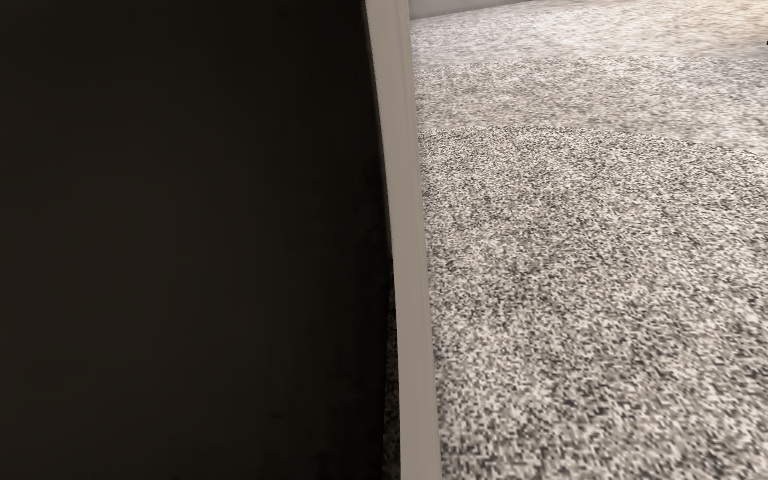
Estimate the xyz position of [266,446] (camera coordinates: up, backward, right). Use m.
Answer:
(-0.098, -0.153, -0.056)

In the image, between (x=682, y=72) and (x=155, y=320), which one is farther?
(x=682, y=72)

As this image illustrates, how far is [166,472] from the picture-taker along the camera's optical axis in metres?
0.097

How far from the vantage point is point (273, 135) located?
0.185 meters

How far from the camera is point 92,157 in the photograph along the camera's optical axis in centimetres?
8.2

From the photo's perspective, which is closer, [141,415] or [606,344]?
[141,415]

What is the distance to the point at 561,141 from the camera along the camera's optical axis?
1.003 meters

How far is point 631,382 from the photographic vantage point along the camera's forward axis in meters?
0.472

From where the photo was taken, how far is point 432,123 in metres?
1.237

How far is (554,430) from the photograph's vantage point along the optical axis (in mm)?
442

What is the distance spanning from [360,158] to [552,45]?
6.189ft

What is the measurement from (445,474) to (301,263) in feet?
1.263

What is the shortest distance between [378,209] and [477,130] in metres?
0.728

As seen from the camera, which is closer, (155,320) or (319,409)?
(155,320)

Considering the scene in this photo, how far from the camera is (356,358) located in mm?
341

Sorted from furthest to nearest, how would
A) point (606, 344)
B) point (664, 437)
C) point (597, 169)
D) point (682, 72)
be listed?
point (682, 72) > point (597, 169) > point (606, 344) > point (664, 437)

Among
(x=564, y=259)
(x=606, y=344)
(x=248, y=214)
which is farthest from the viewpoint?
(x=564, y=259)

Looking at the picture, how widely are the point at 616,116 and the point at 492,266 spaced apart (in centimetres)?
82.2

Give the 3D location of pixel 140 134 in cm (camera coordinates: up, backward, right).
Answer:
(3.2, -9.6, -7.3)

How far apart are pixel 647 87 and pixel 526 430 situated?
1.372 meters

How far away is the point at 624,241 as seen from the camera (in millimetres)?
671

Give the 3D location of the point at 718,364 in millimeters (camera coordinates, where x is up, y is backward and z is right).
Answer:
(-183, -473, 492)

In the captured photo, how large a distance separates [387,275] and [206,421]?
0.537 meters
